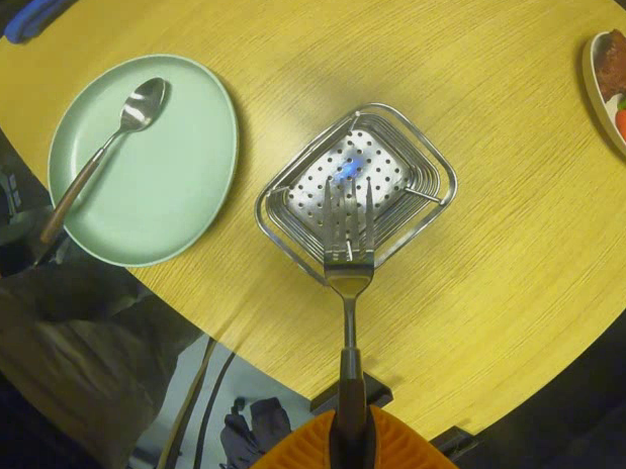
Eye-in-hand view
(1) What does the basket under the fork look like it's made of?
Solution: It appears to be made of shiny metal, with wire sides and a perforated base.
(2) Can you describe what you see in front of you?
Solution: I'm looking down at a table with a wood-grain top, where a metal basket sits near the middle and a fork is held out over it. To the left is a plate with a spoon on it, and at the right edge part of a dish holding some food-like items is visible. Some dark items and cables can be seen beyond the table's edge.
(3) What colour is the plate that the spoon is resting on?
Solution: Pale mint green
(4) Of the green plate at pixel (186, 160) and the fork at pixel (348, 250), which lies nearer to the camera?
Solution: the fork
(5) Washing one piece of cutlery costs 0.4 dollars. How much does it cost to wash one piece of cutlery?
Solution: It costs 0.4 dollars to wash one piece of cutlery.
